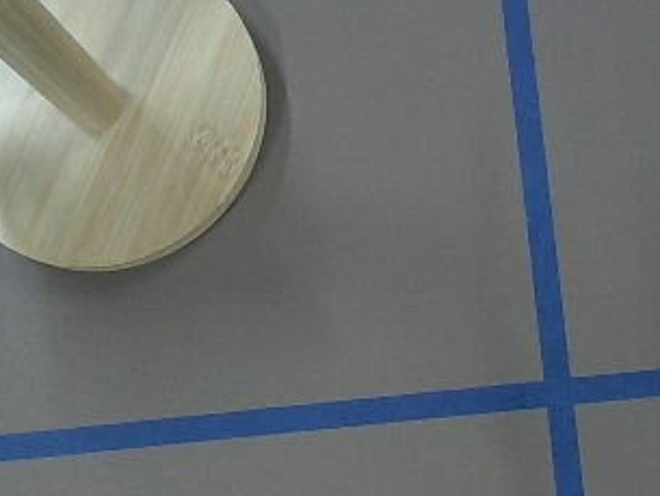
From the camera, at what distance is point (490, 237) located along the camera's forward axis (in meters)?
0.378

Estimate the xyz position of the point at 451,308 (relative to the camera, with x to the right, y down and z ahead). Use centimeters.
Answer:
(4.5, 2.2, 37.4)

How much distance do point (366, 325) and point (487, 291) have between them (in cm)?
4.7

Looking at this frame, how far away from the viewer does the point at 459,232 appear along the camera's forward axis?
38.0 cm

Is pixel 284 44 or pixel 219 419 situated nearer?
pixel 219 419

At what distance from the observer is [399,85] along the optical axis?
1.303 ft

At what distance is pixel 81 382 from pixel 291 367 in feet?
0.263

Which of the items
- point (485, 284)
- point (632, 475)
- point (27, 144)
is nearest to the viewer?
point (632, 475)

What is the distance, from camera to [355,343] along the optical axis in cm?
37.7

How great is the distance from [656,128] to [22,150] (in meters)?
0.240

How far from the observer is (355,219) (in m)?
0.388

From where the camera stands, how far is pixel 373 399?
371mm

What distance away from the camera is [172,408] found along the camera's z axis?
382 millimetres

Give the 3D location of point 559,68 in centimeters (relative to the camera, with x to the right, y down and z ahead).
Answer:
(8.8, -6.9, 38.9)

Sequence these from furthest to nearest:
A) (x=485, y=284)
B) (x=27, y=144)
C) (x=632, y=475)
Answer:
(x=27, y=144) > (x=485, y=284) > (x=632, y=475)

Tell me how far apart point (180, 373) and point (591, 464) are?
0.157 metres

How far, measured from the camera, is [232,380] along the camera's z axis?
1.251ft

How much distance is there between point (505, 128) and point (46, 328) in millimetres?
191

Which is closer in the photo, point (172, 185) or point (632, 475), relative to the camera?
point (632, 475)

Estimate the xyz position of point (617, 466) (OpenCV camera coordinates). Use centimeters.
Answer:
(10.4, 7.9, 35.1)

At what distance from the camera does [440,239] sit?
1.249ft

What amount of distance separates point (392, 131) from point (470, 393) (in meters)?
0.105

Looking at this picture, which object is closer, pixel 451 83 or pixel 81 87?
pixel 81 87
